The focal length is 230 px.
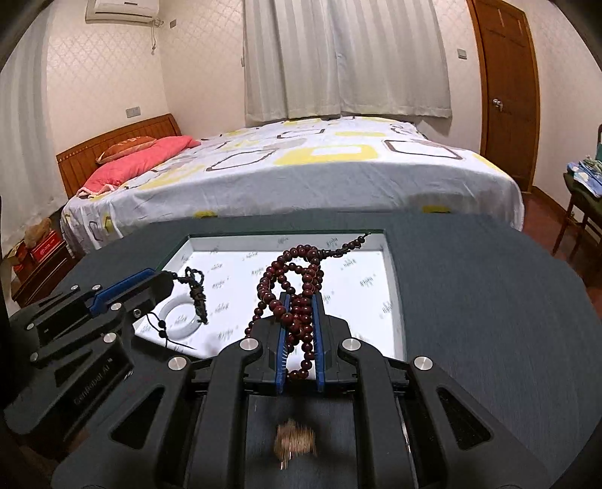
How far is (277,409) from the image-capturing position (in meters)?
0.161

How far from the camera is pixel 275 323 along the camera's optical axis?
0.093m

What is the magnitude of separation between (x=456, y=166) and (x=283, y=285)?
48.9 centimetres

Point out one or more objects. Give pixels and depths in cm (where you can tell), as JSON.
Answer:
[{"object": "white bangle", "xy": [181, 314]}, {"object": "dark pendant", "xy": [198, 292]}, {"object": "dark round table", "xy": [489, 301], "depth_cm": 21.1}, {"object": "dark red bead necklace", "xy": [297, 278]}]

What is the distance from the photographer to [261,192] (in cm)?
53.0

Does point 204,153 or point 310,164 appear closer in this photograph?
point 310,164

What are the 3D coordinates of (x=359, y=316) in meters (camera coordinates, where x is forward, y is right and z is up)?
(0.234, 0.063, -0.079)

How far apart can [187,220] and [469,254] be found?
0.637 m

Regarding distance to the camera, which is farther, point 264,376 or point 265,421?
point 265,421

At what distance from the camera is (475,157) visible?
1.634 feet

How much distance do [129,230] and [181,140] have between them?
101.1 centimetres

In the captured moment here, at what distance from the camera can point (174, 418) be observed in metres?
0.041

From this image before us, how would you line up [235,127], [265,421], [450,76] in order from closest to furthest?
[265,421] < [450,76] < [235,127]

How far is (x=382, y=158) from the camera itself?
1.535 feet

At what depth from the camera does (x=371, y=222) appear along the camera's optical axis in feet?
1.399

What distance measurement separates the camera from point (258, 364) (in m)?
0.070

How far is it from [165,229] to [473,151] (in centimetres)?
222.7

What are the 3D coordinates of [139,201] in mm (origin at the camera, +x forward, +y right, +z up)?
(642, -552, 139)
